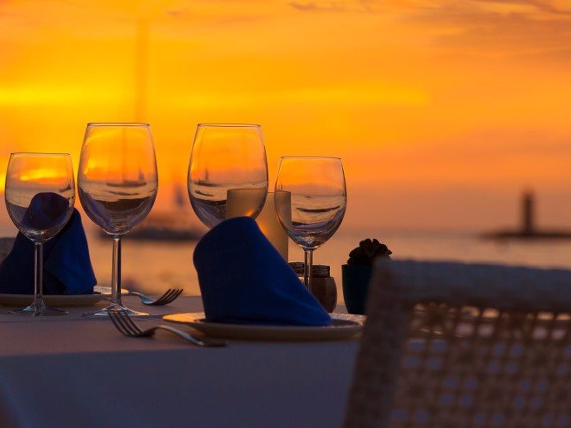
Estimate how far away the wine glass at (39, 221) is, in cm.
204.1
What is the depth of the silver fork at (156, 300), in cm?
228.7
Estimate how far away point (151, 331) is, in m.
1.77
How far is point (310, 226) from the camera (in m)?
2.05
